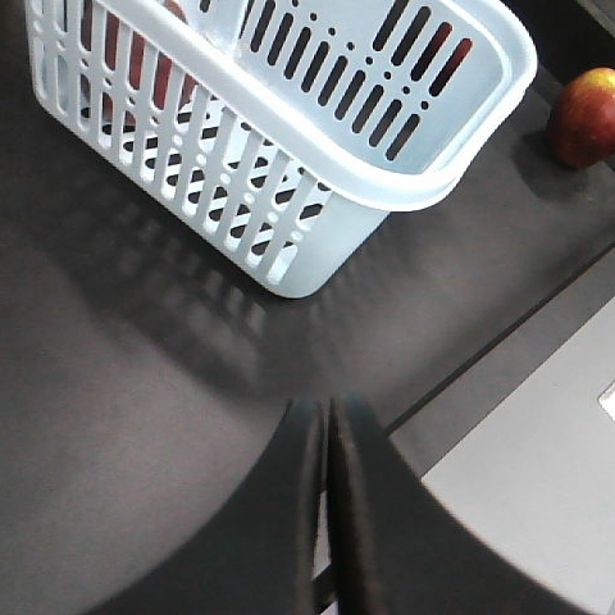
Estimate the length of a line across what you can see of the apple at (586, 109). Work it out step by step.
True span ≈ 6.8 cm
Edge pixels: (570, 84), (614, 150)
Span in pixels = √((614 − 570)² + (150 − 84)²) = 79 px
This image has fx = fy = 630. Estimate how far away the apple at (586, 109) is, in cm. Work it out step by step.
Depth = focal length × true span ÷ span in pixels = 630 × 6.8 ÷ 79 = 54.2 cm
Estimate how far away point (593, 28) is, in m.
0.612
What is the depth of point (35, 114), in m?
0.401
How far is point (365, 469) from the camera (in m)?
0.088
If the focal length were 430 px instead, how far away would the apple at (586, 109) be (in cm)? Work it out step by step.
Depth = focal length × true span ÷ span in pixels = 430 × 6.8 ÷ 79 = 37.0 cm
